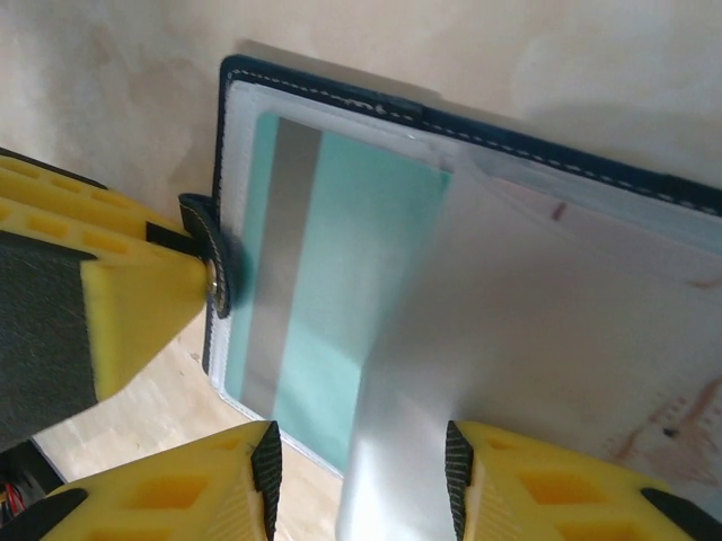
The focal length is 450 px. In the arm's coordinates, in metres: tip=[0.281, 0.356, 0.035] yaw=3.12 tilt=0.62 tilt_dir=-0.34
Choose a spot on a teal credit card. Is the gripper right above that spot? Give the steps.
Teal credit card: at (342, 209)
Where the gripper would land: (391, 417)
Error right in the image ~ -0.019 m
Error up in the image ~ 0.046 m
Image right, in the arm's axes = (cos(yaw), sin(yaw)) = (cos(3.12), sin(3.12)) = (-1.000, 0.022)
Image up, in the arm's axes = (-sin(yaw), cos(yaw)) = (-0.022, -1.000)
Move = error right * image right + error up * image up = -0.019 * (-1.000, 0.022) + 0.046 * (-0.022, -1.000) = (0.018, -0.046) m
Target = tip + move = (0.281, 0.356) + (0.018, -0.046) = (0.299, 0.310) m
Distance to move = sqrt(0.018**2 + (-0.046)**2) = 0.049 m
Lined up (within 0.02 m)? 0.049 >= 0.02, so no
